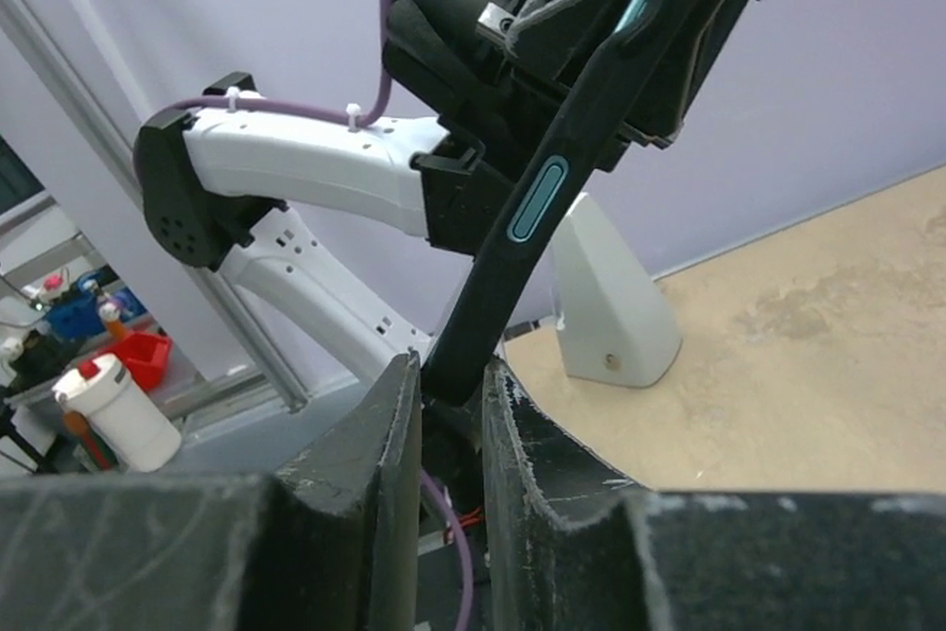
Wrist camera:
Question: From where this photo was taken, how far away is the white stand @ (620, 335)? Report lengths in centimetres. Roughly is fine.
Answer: 61 cm

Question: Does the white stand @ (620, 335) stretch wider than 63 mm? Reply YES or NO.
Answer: YES

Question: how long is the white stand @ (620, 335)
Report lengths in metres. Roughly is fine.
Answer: 0.17 m

